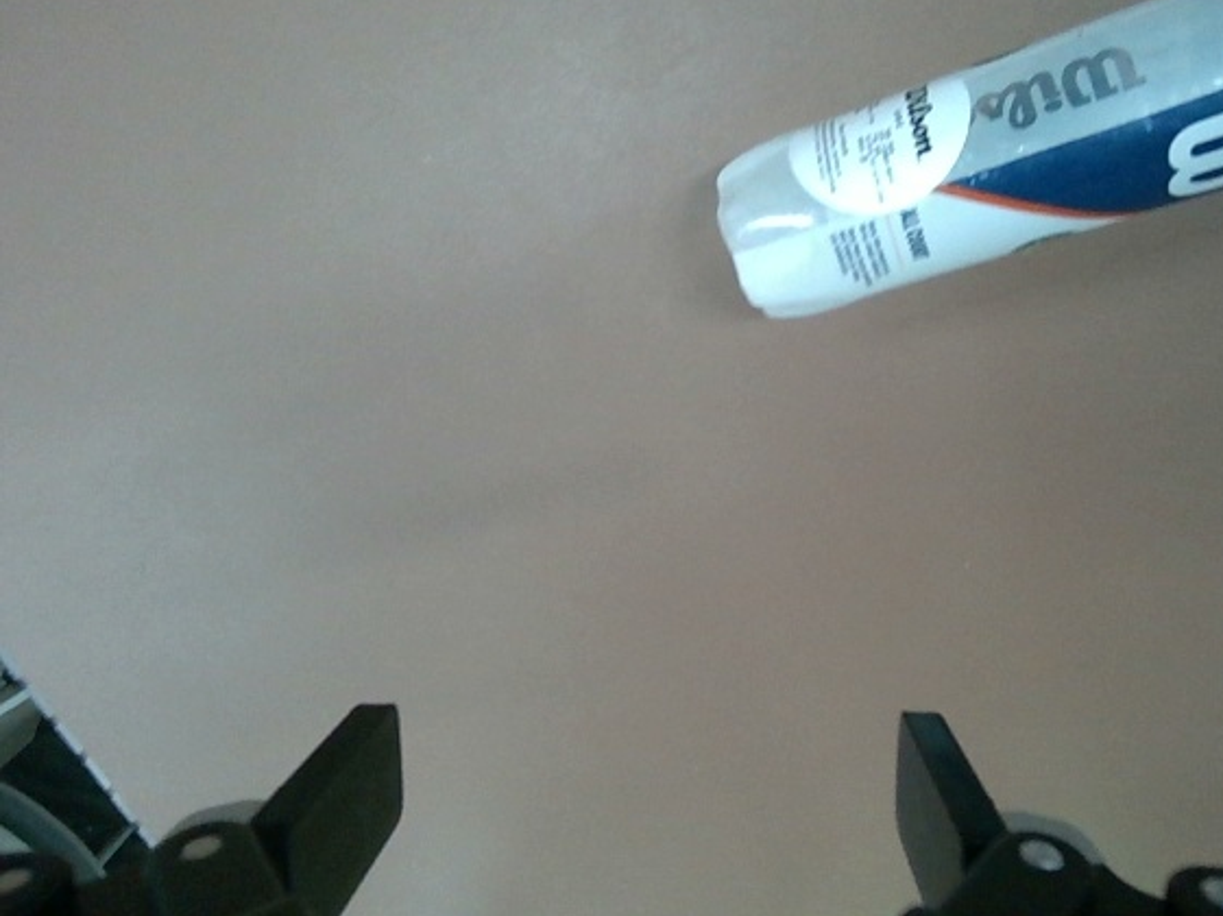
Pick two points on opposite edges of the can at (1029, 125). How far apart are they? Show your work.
Physical size ≈ 7.0 cm
Edge pixels: (1003, 55), (1070, 233)
Size in the image = √((1070 - 1003)² + (233 - 55)²) = 190 px
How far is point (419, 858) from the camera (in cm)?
65.7
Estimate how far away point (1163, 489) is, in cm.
41.5
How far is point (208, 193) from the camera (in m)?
0.452
